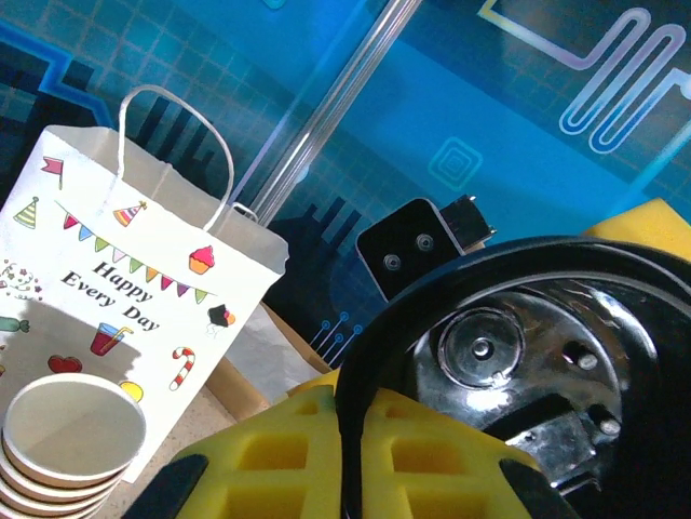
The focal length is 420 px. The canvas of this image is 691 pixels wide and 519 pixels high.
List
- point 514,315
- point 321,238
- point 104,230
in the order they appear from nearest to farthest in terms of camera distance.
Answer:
1. point 514,315
2. point 104,230
3. point 321,238

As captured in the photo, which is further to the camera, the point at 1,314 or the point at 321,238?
the point at 321,238

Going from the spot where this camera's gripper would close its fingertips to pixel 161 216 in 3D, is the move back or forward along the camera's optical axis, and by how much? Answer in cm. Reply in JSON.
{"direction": "forward", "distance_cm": 24.0}

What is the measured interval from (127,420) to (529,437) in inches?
12.27

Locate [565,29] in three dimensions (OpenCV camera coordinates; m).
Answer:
(0.353, -0.367, 0.668)

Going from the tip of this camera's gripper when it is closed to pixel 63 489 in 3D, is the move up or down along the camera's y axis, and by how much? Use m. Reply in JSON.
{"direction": "down", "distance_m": 0.107}

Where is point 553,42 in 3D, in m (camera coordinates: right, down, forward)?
(0.337, -0.350, 0.674)

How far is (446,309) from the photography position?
76 mm

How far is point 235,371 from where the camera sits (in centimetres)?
58.2

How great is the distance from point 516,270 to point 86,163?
1.127 ft

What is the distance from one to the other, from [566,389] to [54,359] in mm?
421

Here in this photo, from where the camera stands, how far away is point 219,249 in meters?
0.346

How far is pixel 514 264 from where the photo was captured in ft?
0.243

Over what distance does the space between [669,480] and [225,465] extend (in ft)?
0.343

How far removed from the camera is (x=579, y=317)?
0.097 m

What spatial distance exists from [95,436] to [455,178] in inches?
24.59

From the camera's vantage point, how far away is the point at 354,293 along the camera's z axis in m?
0.798

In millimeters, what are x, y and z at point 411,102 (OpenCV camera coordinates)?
(121, -285, 762)

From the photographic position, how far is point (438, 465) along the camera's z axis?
0.070m

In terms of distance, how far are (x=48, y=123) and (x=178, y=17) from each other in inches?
7.71

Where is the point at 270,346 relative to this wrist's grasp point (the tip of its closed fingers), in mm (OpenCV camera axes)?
(-133, 119, 645)

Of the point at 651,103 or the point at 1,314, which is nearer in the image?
the point at 1,314

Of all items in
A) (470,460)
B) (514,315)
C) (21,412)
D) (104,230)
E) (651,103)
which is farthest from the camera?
(651,103)

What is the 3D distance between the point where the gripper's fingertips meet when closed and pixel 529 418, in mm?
46

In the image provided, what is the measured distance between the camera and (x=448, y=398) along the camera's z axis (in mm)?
104

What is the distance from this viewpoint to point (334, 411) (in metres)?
0.078

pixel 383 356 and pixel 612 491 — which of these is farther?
pixel 612 491
